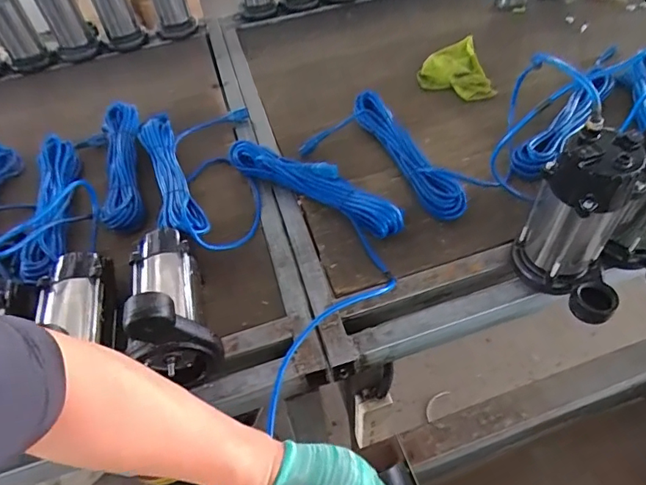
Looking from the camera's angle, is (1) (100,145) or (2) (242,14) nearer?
(1) (100,145)

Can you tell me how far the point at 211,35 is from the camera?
1.394 m

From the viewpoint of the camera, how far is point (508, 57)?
1.085 m

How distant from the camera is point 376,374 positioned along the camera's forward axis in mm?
738

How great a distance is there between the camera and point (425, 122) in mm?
1012

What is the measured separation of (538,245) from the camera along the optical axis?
2.250 feet

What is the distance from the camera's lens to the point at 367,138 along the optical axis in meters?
0.924

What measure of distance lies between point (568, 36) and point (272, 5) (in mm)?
838

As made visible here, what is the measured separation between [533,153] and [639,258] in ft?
0.848

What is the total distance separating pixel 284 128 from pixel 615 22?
95.2 cm

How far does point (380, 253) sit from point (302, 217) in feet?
0.529

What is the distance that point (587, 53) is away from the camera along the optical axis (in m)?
1.117

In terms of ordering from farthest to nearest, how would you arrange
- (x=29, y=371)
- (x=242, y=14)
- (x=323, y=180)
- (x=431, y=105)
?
(x=242, y=14) > (x=431, y=105) > (x=323, y=180) > (x=29, y=371)

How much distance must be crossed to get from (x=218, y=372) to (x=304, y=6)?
112.7 cm

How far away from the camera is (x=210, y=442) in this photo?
414 mm

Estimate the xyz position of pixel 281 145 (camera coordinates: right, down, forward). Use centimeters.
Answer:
(-9.2, -21.8, 104.9)

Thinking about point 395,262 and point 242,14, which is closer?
point 395,262

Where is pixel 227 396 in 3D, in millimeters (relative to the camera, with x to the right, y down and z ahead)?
(-130, 209, 639)

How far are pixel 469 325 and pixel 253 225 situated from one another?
405 millimetres

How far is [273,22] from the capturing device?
1.377 meters

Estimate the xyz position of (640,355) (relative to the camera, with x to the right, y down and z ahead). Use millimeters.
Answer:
(427, 151, 615)

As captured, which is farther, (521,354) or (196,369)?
(521,354)

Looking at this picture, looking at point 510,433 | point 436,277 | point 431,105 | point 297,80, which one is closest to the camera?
point 510,433
